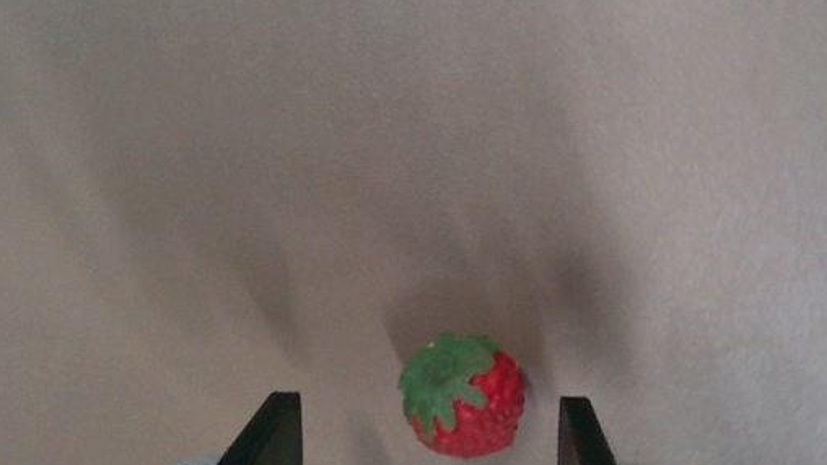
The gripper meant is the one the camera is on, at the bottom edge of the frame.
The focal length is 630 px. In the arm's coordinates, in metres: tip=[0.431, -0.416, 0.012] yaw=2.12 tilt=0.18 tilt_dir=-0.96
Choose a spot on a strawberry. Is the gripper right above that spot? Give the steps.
Strawberry: at (461, 387)
Where the gripper would land: (429, 446)
Gap right in the image ~ 0.010 m
Gap up in the image ~ 0.020 m
Image right, in the arm's axes = (cos(yaw), sin(yaw)) = (cos(2.12), sin(2.12)) = (-0.522, 0.853)
Image up, in the arm's axes = (-sin(yaw), cos(yaw)) = (-0.853, -0.522)
Move = gap right * image right + gap up * image up = 0.010 * (-0.522, 0.853) + 0.020 * (-0.853, -0.522) = (-0.022, -0.002) m
Target = tip + move = (0.431, -0.416) + (-0.022, -0.002) = (0.409, -0.418) m
Distance to move = sqrt((-0.022)**2 + (-0.002)**2) = 0.022 m
Lined up (within 0.02 m)? 0.022 >= 0.02, so no
